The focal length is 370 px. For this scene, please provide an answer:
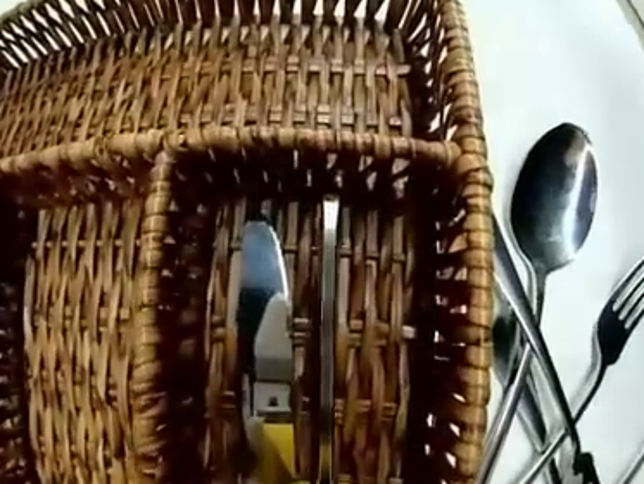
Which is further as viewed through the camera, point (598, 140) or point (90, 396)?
point (598, 140)

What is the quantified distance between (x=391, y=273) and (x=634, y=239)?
0.476ft

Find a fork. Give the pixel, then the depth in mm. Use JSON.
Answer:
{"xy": [618, 325], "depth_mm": 131}

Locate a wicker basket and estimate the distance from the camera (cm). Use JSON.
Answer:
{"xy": [187, 152], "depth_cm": 9.0}

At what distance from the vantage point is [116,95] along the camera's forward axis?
0.455 ft

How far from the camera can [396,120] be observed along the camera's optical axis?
13.9cm

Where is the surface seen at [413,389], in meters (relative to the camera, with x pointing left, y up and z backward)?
(-0.032, -0.051, -0.116)

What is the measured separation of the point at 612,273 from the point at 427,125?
116 millimetres

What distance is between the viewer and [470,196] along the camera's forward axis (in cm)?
8.6

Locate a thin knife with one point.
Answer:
(328, 343)

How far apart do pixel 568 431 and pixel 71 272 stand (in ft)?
0.728

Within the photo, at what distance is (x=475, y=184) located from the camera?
0.282ft

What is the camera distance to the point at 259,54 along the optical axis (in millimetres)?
145

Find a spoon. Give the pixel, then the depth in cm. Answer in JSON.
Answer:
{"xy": [553, 204], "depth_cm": 12.5}

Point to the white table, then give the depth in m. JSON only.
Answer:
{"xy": [567, 49], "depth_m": 0.168}

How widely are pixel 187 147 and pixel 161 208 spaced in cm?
1.7

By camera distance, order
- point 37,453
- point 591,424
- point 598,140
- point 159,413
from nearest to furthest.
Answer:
point 159,413 → point 37,453 → point 591,424 → point 598,140

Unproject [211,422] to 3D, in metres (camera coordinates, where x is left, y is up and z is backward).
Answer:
(0.039, -0.061, -0.110)

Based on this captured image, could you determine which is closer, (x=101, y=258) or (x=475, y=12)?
(x=101, y=258)

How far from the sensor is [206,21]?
0.146m

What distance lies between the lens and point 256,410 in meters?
0.113

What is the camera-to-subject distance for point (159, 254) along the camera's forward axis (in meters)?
0.086
